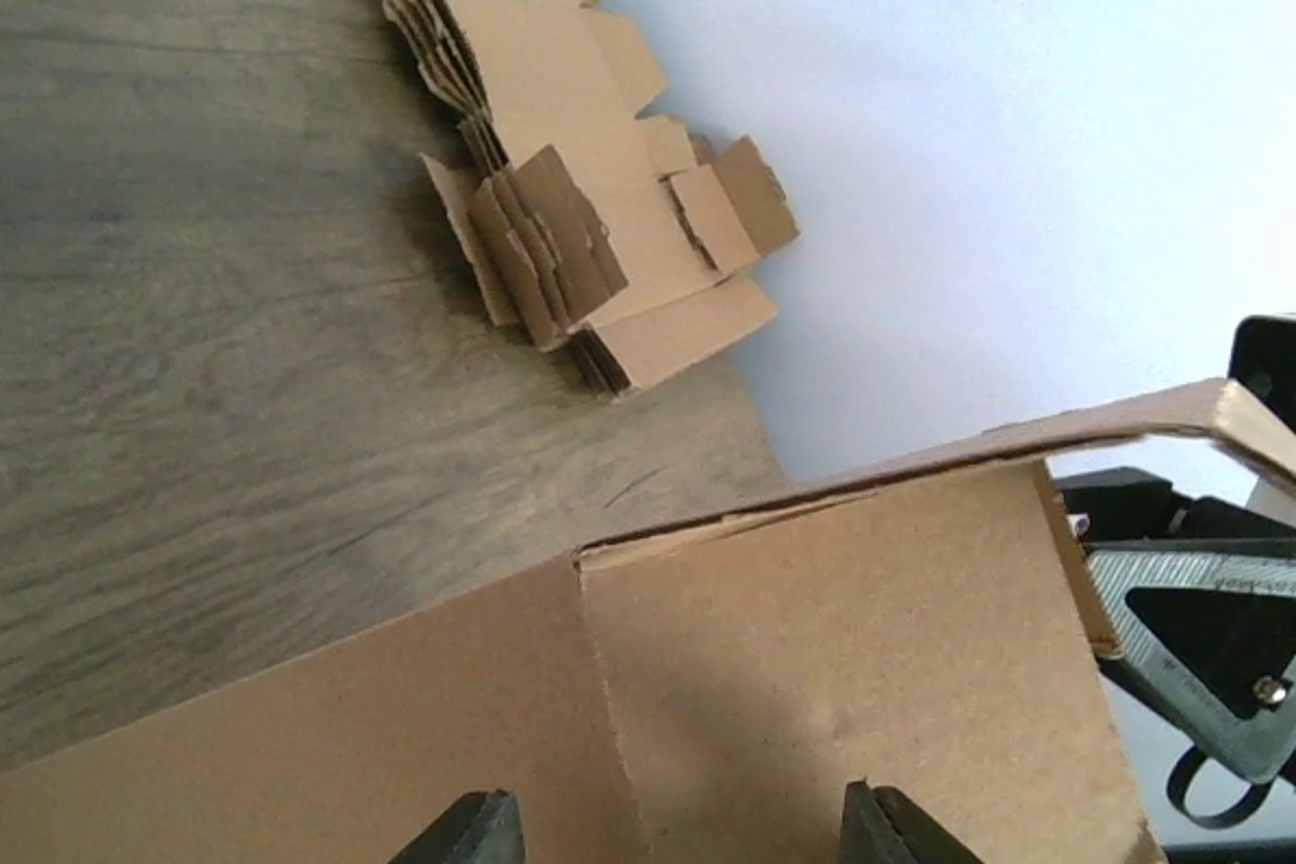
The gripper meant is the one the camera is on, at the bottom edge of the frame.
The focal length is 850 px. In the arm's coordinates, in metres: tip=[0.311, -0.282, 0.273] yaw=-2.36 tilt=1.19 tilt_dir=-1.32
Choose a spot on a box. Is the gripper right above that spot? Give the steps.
Box: at (680, 689)
Going straight down, the gripper lands at: (611, 847)
Gap right in the picture ≈ -0.001 m
Gap up in the picture ≈ 0.017 m
Picture right, in the arm's axes = (cos(yaw), sin(yaw)) = (cos(-2.36), sin(-2.36)) = (-0.710, -0.704)
Picture up, in the arm's axes = (-sin(yaw), cos(yaw)) = (0.704, -0.710)
Move = gap right · picture right + gap up · picture up = -0.001 · (-0.710, -0.704) + 0.017 · (0.704, -0.710) = (0.013, -0.011) m
Goal = tip + move = (0.311, -0.282) + (0.013, -0.011) = (0.324, -0.293) m
Length of the move = √(0.013² + (-0.011)²) = 0.017 m
Lined up (within 0.02 m)? 0.017 < 0.02, so yes
